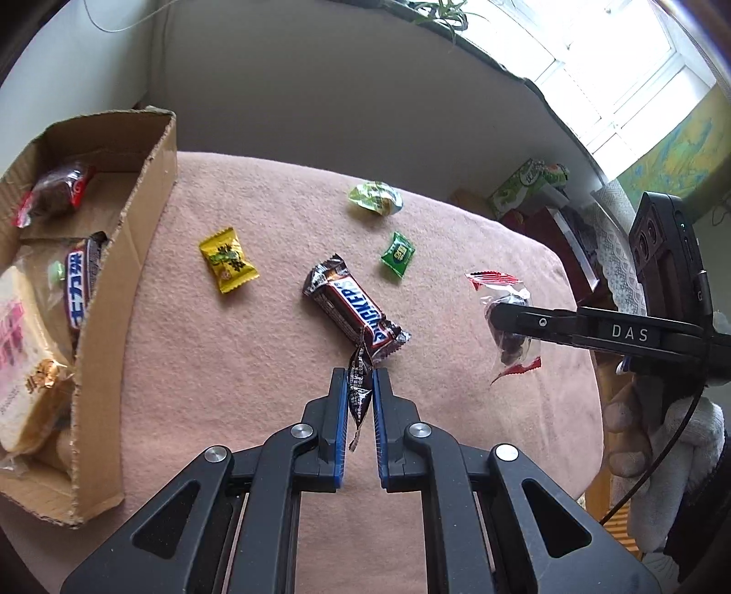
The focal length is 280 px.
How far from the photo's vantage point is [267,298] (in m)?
0.182

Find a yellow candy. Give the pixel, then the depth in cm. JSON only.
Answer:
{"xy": [227, 261], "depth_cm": 17.0}

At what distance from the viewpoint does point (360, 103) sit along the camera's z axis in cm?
54.2

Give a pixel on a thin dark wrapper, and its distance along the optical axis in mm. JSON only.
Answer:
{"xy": [359, 389], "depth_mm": 117}

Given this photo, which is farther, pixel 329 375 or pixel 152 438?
pixel 329 375

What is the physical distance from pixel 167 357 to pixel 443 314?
0.712 ft

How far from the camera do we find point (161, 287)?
0.152 meters

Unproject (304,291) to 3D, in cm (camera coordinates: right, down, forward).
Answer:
(-3.8, -0.9, 18.9)

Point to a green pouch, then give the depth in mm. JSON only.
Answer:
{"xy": [376, 198], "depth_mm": 243}

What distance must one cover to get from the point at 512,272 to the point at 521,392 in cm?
15.5

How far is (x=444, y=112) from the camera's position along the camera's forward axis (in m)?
0.573

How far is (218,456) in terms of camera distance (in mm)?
63

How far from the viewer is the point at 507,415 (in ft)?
0.741

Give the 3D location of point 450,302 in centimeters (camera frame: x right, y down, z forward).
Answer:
(8.4, -0.2, 25.2)

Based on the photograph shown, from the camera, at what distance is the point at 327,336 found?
7.46 inches

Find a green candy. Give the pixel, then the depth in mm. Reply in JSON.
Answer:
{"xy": [399, 254], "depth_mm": 239}

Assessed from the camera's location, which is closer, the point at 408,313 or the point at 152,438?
the point at 152,438

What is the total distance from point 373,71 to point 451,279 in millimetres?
528

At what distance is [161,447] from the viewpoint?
0.377 ft

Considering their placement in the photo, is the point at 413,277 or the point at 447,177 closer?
the point at 413,277

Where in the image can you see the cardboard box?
(114, 304)

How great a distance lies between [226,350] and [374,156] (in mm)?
716
